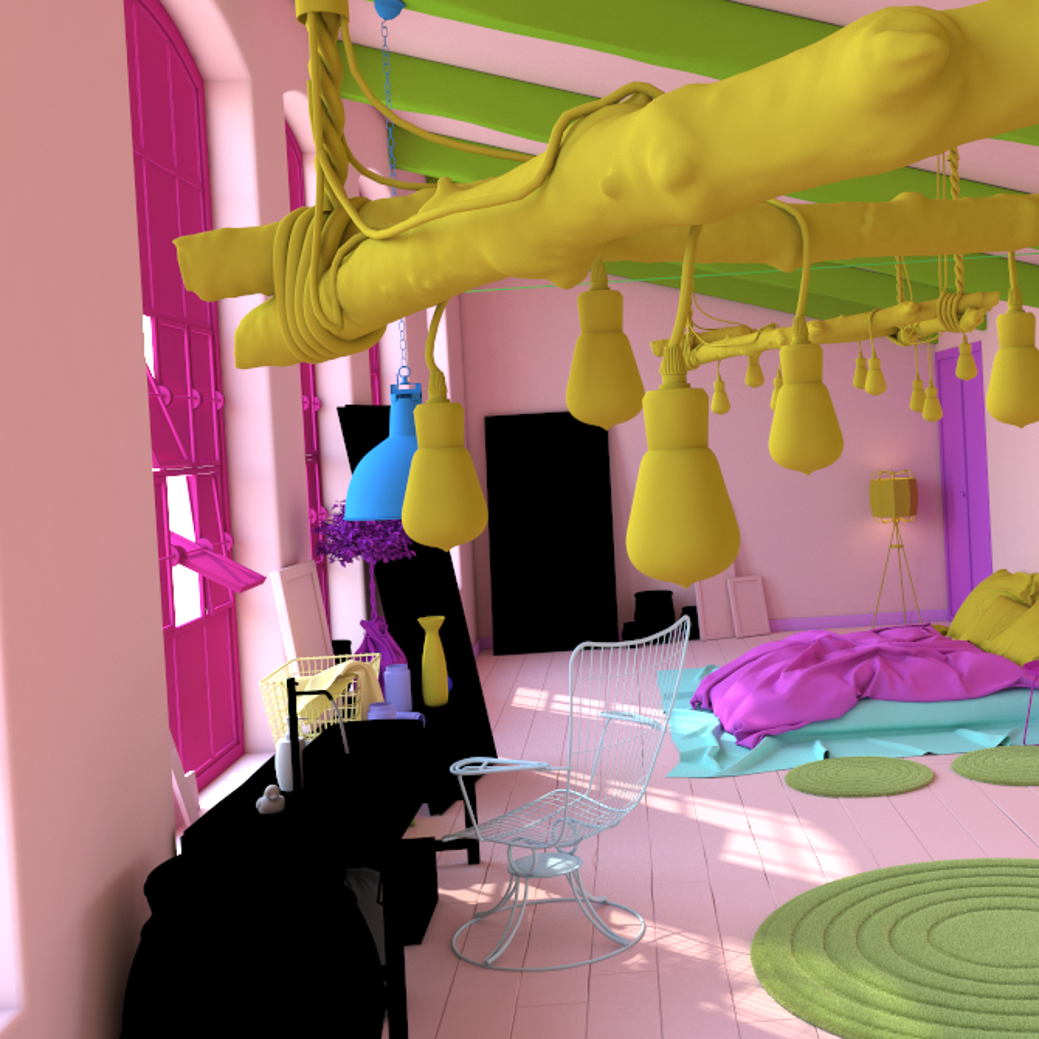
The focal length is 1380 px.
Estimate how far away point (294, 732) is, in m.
4.59
